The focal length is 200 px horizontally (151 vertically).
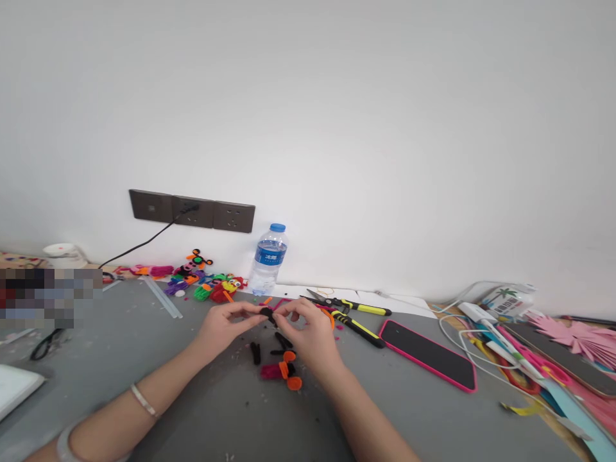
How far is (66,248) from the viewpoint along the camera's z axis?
0.388 meters

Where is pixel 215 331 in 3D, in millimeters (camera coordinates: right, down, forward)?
(-134, 192, 269)

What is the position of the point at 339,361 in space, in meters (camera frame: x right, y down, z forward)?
(0.039, 0.230, 0.274)

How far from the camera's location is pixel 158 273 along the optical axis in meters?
0.425

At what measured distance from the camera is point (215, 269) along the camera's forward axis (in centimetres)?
48.2

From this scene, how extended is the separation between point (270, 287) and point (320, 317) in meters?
0.190

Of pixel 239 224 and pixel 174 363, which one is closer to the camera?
pixel 174 363

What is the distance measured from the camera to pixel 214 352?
26.3cm

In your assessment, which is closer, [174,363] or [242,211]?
[174,363]

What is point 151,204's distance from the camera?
36.6cm

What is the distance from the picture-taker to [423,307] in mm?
558

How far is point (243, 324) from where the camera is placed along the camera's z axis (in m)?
0.288

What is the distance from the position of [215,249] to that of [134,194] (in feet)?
0.735

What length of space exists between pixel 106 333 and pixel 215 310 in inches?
8.21

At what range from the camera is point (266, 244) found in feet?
1.340

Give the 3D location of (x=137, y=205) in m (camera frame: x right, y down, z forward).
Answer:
(-0.351, -0.070, 0.361)

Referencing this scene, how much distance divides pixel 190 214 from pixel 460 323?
71.8 centimetres

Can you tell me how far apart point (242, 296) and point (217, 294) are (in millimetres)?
75

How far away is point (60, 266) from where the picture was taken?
0.372 meters

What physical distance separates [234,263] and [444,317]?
1.753 feet
